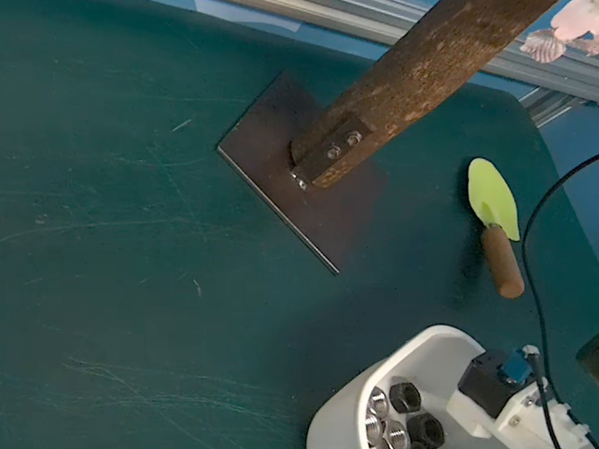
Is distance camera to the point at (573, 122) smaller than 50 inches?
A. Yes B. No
A
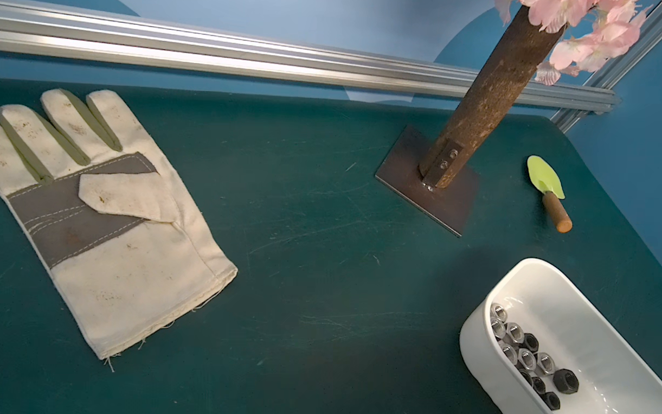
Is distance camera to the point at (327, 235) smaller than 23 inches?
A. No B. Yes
B
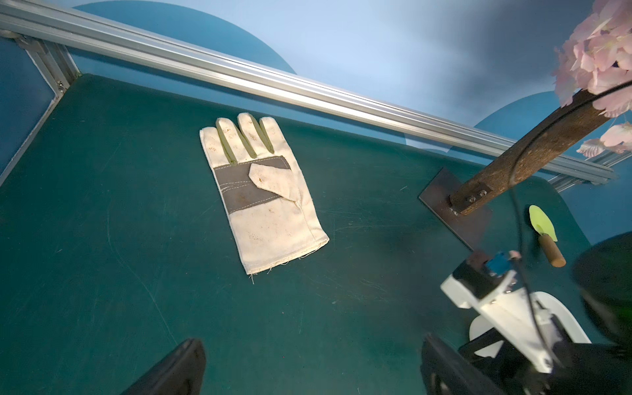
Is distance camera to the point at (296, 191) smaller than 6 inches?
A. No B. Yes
A
